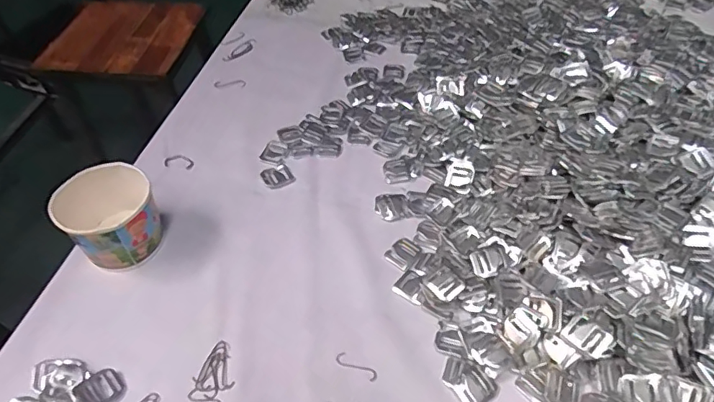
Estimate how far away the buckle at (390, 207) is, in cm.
58.7
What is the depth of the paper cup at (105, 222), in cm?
53.4
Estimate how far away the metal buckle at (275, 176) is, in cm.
62.2
